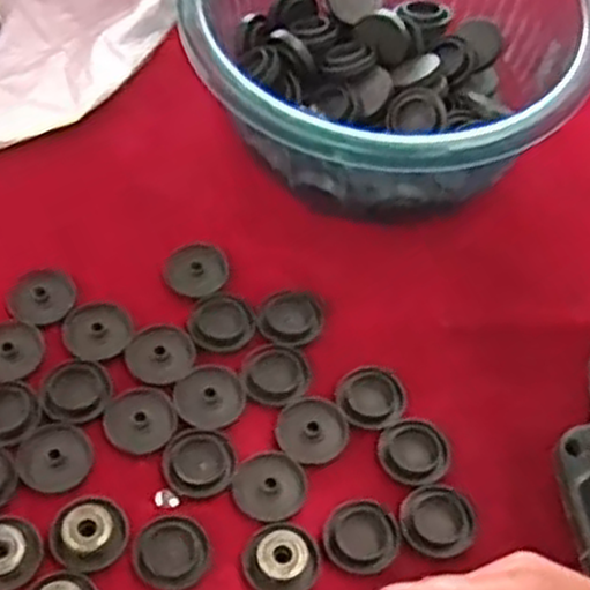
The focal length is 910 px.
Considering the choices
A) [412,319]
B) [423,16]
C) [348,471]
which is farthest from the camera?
[423,16]

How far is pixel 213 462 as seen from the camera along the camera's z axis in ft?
1.345

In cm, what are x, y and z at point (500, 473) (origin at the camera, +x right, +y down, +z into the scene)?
(9.8, 8.5, 42.6)

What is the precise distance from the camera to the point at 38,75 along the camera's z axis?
53.4cm

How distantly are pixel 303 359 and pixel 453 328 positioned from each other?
8.3 cm

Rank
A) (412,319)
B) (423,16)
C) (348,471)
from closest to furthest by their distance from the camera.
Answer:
(348,471)
(412,319)
(423,16)

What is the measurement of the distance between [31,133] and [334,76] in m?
0.172

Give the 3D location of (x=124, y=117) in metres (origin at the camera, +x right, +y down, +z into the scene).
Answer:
(-0.097, -0.100, 0.524)

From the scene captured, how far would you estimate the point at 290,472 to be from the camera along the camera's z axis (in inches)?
16.21

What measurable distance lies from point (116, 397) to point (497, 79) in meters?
0.297

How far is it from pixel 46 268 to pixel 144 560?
167 mm

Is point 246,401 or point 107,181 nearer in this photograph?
point 246,401

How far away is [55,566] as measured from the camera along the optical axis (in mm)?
386

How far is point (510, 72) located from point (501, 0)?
0.133 ft

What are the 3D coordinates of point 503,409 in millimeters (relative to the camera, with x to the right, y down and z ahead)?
(104, 57, 445)

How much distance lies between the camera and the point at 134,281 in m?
0.466

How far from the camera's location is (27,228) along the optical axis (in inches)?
19.05

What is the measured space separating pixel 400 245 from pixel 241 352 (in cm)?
11.2

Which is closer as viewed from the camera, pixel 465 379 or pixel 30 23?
pixel 465 379

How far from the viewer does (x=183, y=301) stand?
459mm

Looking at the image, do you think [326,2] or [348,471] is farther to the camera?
[326,2]

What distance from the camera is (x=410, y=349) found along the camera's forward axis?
0.456 m

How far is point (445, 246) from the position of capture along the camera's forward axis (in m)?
0.508
